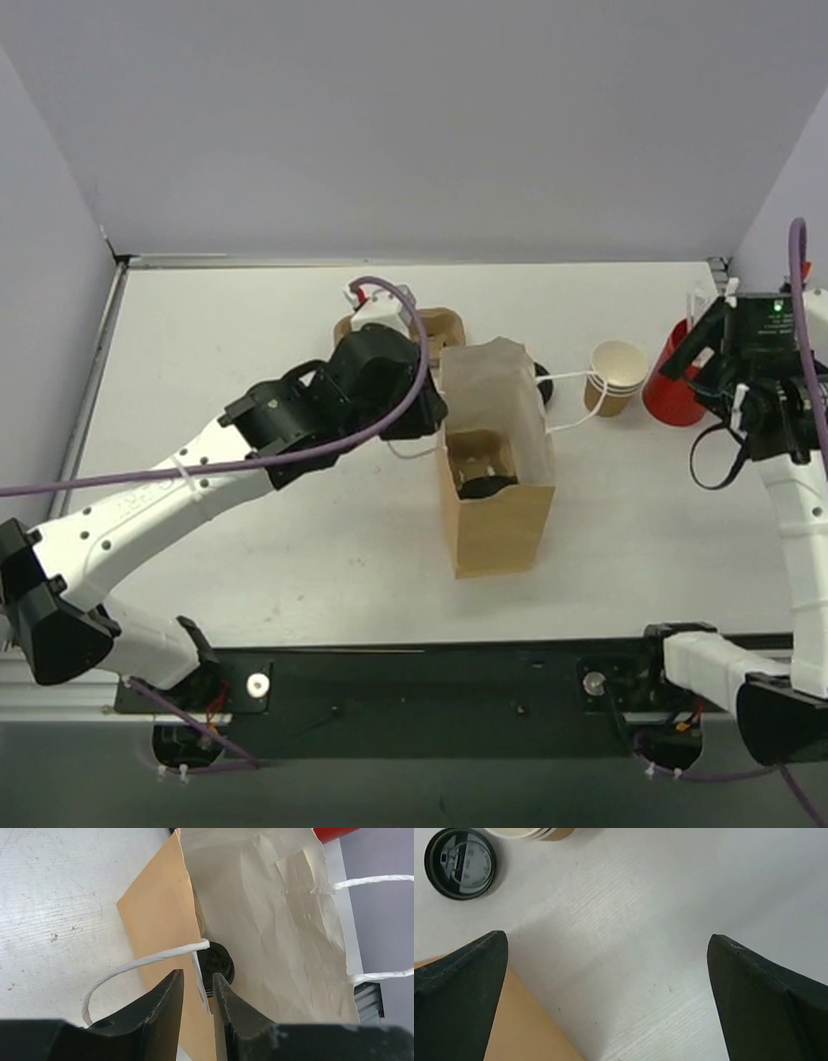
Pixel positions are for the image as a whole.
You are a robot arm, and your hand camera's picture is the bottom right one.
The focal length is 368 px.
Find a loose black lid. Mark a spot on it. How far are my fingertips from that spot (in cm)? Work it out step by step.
Where the fingertips would meet: at (605, 940), depth ≈ 14.9 cm
Loose black lid: at (460, 862), depth ≈ 46.1 cm
Forward = object depth - fingertip depth = 46.1 - 14.9 = 31.2 cm
Right of the fingertips ≈ -19.0 cm
Down from the fingertips ≈ -6.0 cm
Straight-line distance = √(forward² + right² + down²) = √(31.2² + (-19.0)² + (-6.0)²) = 37.0 cm
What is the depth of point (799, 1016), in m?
0.078
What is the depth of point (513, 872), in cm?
46.3
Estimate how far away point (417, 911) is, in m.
0.491
